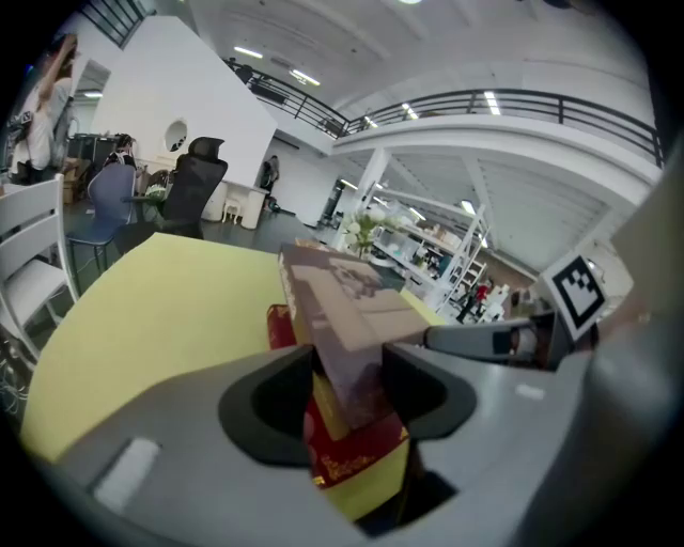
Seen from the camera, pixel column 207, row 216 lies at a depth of 2.1 m.
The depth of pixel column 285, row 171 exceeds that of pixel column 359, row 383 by 4.6 m.
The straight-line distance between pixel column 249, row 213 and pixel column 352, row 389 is 3.2 m.
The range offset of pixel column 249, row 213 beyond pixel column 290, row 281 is 2.4 m.
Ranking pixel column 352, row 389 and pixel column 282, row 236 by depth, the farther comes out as pixel column 282, row 236.
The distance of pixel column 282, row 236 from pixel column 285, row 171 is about 3.0 m.
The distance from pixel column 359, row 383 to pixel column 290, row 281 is 0.1 m.
